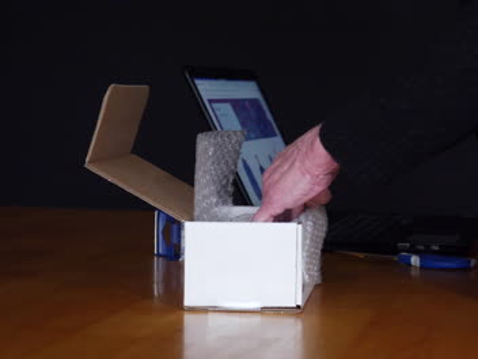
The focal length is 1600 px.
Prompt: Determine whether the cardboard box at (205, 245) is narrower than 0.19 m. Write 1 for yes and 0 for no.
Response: 1

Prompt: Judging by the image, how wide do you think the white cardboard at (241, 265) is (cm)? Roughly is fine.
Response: around 12 cm

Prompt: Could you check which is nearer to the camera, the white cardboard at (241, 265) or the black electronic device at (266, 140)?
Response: the white cardboard

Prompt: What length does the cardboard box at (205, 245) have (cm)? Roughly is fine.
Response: around 28 cm

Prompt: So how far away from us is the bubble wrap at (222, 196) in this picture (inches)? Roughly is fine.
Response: around 67 in

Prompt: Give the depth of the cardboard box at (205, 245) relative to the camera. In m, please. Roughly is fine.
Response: around 1.59 m

